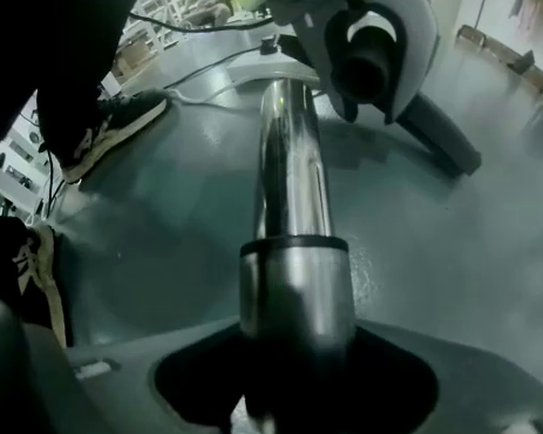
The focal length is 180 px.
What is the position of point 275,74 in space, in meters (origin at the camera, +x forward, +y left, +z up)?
(0.278, 0.001, 0.261)

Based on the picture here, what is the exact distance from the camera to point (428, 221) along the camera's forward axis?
0.116 meters

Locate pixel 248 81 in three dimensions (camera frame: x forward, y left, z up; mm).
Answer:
(301, 52, 263)

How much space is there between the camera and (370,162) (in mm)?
157

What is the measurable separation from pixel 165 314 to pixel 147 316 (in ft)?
0.082

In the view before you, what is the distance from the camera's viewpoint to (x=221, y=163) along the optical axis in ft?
0.654

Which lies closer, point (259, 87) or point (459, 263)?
point (459, 263)

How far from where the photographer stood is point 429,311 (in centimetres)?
8.7

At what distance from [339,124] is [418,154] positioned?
9.8 cm

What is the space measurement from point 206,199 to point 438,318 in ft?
0.744

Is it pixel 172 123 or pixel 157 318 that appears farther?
pixel 172 123

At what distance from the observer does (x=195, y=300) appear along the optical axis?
0.443ft

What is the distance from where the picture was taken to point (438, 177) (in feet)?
0.431

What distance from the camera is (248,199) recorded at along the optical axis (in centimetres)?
16.7

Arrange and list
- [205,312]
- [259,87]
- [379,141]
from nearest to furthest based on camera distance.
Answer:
[205,312]
[379,141]
[259,87]

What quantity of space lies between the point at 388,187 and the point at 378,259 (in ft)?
0.232

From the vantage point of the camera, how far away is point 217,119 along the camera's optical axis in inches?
9.89

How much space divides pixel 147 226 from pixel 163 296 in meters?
0.085

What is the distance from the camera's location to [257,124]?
22.0 centimetres

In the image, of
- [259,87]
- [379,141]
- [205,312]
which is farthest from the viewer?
[259,87]

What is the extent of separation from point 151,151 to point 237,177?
0.189 metres

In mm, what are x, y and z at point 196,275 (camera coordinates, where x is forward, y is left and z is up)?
(145, 66, -49)

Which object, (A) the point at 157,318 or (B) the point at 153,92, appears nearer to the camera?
(A) the point at 157,318
